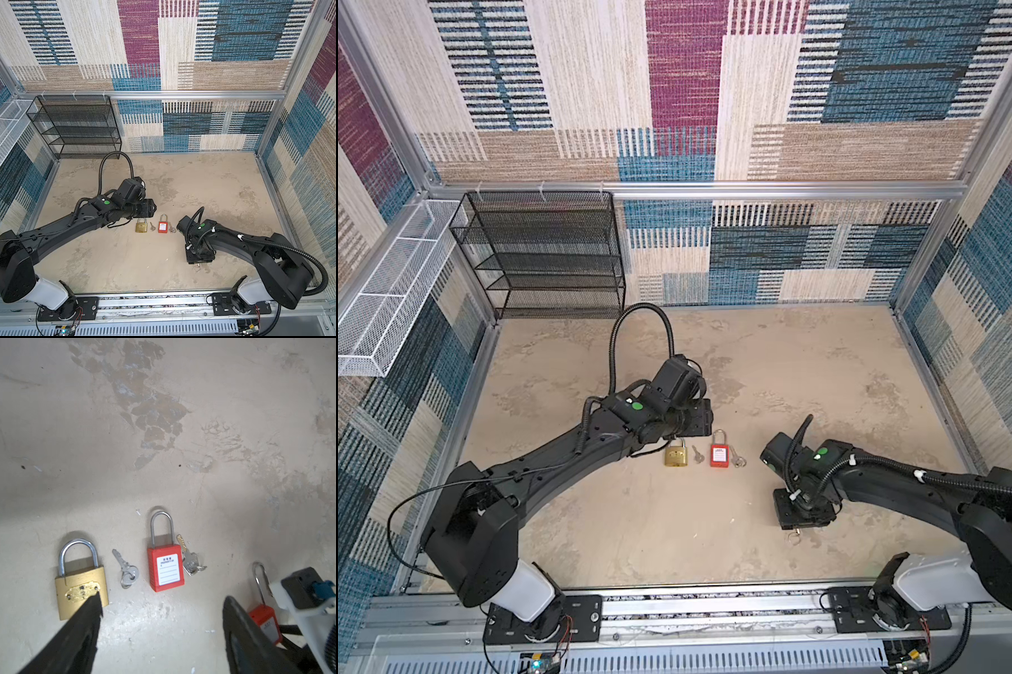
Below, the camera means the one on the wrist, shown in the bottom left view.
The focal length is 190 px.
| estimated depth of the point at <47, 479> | 20 cm. |
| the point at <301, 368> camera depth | 39 cm. |
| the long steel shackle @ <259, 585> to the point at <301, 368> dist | 41 cm. |
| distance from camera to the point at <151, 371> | 26 cm. |
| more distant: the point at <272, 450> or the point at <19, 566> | The point at <272, 450>. |
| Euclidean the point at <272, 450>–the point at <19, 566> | 40 cm. |
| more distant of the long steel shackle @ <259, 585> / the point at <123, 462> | The long steel shackle @ <259, 585>. |
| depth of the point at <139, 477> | 24 cm. |
